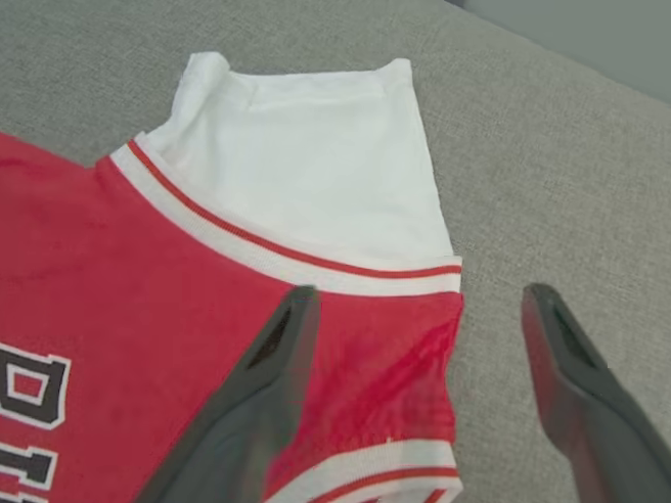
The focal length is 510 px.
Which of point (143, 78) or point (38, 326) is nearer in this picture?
point (38, 326)

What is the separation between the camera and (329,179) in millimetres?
236

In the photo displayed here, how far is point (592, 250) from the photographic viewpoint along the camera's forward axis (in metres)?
0.236

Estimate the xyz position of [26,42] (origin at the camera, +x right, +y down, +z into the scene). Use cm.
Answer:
(-15.3, -10.5, 27.2)

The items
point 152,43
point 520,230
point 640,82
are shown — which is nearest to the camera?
point 520,230

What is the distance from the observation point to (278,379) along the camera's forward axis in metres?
0.083

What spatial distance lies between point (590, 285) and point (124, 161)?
22.0 centimetres

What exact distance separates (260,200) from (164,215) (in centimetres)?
4.0

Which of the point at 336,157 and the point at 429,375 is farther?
the point at 336,157

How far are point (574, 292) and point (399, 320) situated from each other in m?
0.090

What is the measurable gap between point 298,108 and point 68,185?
106mm

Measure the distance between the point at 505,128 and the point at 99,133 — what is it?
0.660ft

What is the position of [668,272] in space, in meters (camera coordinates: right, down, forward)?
(0.168, 0.011, 0.233)

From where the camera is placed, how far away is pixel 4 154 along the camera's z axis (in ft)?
0.790

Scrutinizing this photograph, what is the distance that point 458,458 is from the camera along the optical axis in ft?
0.644

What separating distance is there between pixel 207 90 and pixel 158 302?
103 mm

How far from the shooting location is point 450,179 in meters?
0.249

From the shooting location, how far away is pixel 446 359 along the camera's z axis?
8.03 inches

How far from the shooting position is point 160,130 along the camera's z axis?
0.240m

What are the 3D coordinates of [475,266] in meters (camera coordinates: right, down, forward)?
(0.065, 0.007, 0.230)

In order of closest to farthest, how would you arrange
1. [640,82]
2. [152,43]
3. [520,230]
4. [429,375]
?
[429,375] < [520,230] < [152,43] < [640,82]

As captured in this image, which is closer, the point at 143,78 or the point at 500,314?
the point at 500,314

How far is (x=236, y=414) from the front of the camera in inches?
3.03
